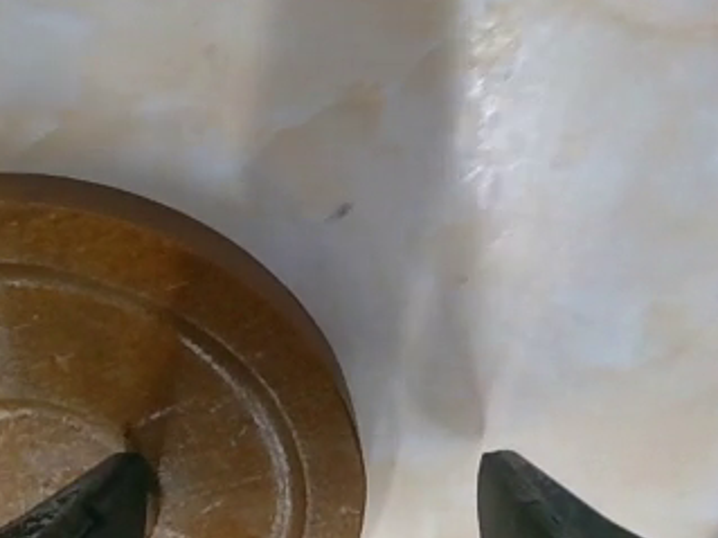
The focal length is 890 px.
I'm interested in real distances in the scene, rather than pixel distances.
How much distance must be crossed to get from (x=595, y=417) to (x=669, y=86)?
0.06 metres

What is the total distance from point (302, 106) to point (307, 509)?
2.65 inches

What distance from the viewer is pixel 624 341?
0.15m

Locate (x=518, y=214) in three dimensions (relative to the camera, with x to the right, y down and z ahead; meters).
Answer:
(0.025, -0.008, 0.140)

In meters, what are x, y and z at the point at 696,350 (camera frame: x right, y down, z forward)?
(0.059, 0.014, 0.155)

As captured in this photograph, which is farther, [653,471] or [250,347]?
[653,471]

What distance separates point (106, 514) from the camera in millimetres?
116

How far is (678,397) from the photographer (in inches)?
6.25

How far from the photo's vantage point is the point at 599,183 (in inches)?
5.47

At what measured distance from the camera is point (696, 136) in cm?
13.7

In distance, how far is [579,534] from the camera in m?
0.10

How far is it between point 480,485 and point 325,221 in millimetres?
48

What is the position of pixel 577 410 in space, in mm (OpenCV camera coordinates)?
(39, 25, 157)

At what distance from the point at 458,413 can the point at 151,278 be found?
0.06 m

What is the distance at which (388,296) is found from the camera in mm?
143

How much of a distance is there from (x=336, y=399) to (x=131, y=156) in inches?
1.92

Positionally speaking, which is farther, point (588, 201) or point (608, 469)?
point (608, 469)

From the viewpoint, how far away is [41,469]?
0.466 ft

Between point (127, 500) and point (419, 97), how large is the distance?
7.3 cm

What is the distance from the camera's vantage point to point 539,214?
0.459 ft
